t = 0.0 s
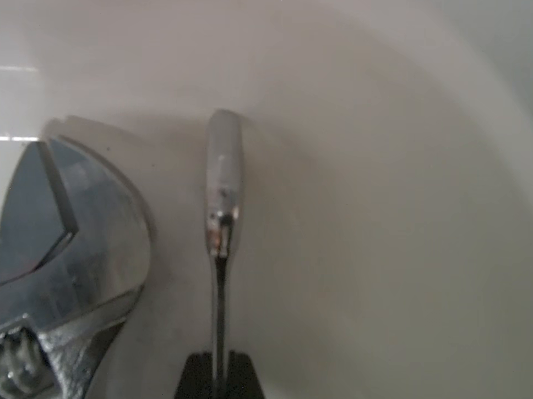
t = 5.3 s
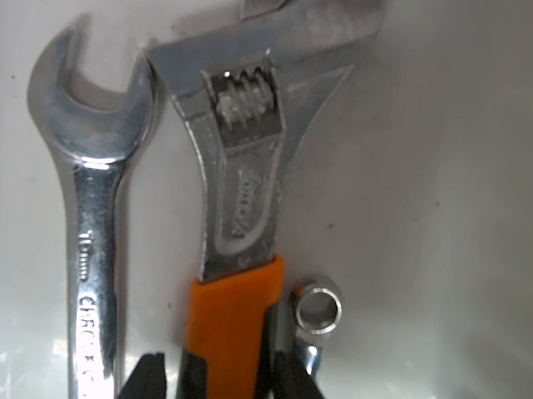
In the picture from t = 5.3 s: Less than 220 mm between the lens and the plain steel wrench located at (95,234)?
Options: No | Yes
Yes
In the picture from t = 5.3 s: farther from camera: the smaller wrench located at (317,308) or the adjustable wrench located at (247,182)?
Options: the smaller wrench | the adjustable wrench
the smaller wrench
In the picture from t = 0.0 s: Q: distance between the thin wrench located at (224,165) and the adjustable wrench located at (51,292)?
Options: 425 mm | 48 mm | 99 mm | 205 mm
48 mm
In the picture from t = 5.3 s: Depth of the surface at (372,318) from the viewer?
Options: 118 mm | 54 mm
118 mm
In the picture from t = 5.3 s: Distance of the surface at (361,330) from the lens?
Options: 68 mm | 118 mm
118 mm
